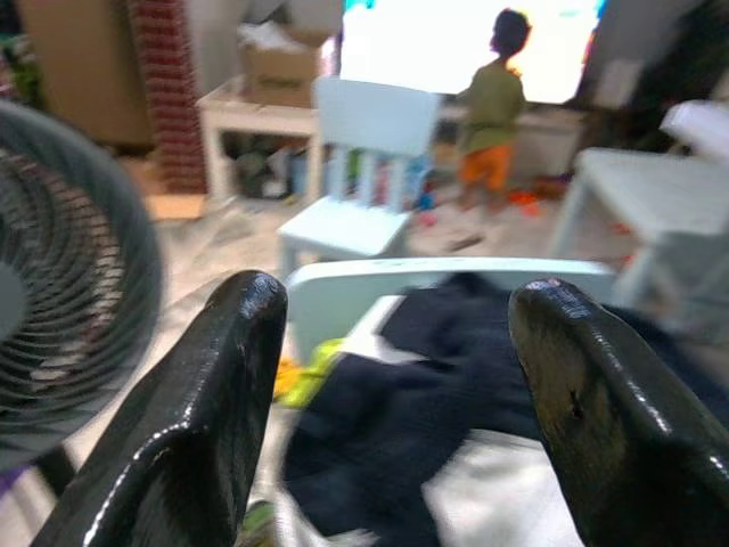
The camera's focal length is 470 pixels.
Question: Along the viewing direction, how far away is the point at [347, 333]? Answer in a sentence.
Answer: Seen from the camera, the point at [347, 333] lies at a depth of 49.6 centimeters.

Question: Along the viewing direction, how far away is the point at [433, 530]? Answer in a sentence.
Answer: Seen from the camera, the point at [433, 530] lies at a depth of 25.1 centimeters.

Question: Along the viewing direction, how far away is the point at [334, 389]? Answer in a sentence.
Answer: Seen from the camera, the point at [334, 389] lies at a depth of 30.0 centimeters.

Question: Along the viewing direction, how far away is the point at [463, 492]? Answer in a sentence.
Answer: Seen from the camera, the point at [463, 492] lies at a depth of 26.8 centimeters.

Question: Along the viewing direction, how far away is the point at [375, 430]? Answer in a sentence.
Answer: Seen from the camera, the point at [375, 430] lies at a depth of 29.6 centimeters.

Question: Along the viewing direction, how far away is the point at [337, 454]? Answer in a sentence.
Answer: Seen from the camera, the point at [337, 454] lies at a depth of 27.8 centimeters.

